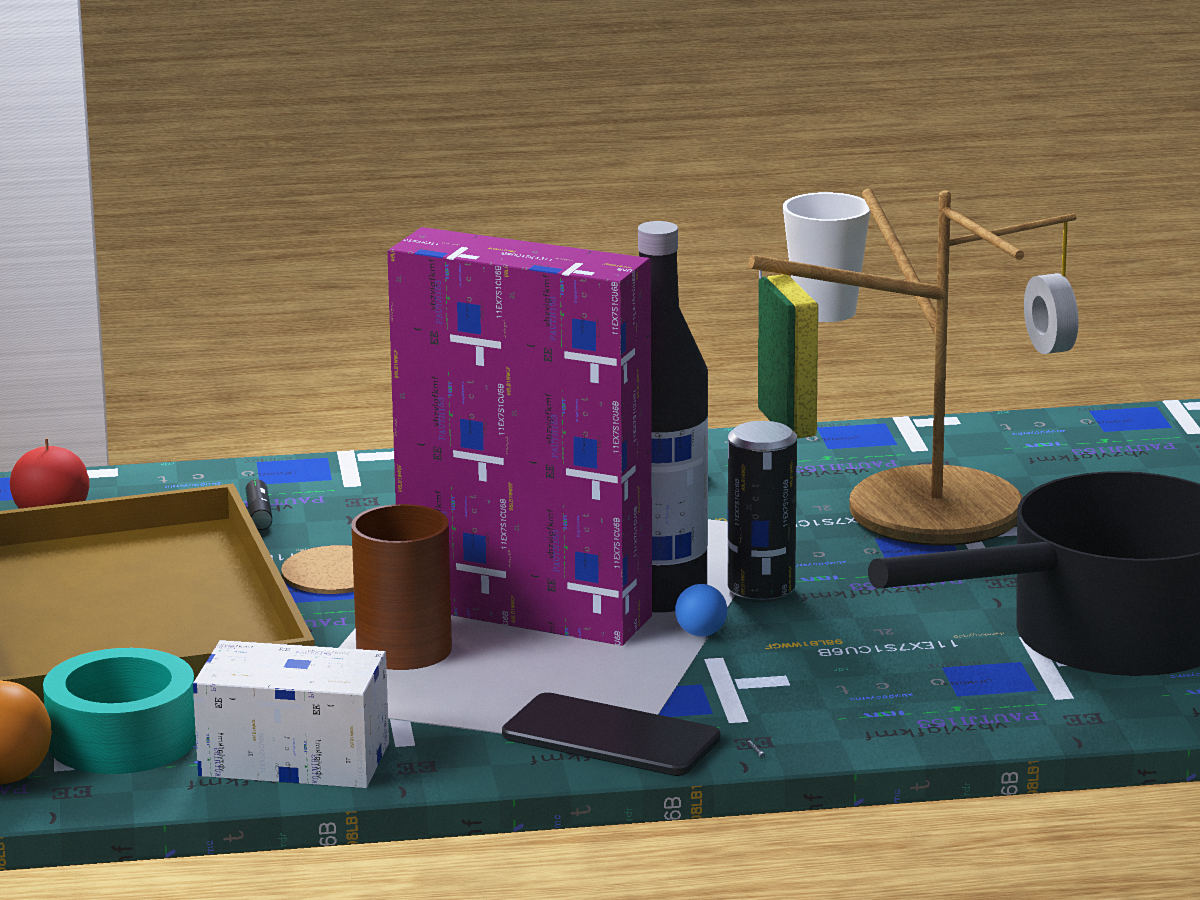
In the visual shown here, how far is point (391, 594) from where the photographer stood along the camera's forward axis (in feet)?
9.01

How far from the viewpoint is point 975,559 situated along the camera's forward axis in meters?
2.69

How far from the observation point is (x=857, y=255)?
3102 mm

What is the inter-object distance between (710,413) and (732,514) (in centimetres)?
218.6

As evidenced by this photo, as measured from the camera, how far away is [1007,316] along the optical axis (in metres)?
5.38

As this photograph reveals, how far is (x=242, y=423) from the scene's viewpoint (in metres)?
5.02

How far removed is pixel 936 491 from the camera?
9.930ft

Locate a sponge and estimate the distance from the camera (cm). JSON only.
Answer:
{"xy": [787, 354], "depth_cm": 286.6}

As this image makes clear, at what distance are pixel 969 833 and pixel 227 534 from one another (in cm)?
120.4

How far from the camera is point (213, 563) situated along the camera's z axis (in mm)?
2946

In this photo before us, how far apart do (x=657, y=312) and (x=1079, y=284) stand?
2.80m

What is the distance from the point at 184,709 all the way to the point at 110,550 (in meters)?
0.37

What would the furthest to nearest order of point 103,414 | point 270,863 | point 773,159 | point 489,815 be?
point 773,159
point 103,414
point 270,863
point 489,815

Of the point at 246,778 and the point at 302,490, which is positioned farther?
the point at 302,490

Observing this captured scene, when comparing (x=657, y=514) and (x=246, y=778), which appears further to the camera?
(x=657, y=514)

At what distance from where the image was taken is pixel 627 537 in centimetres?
278.0

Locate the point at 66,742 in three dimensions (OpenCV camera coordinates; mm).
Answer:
(-378, 207, 2623)

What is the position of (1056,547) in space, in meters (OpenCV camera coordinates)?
(0.338, 0.072, 2.738)
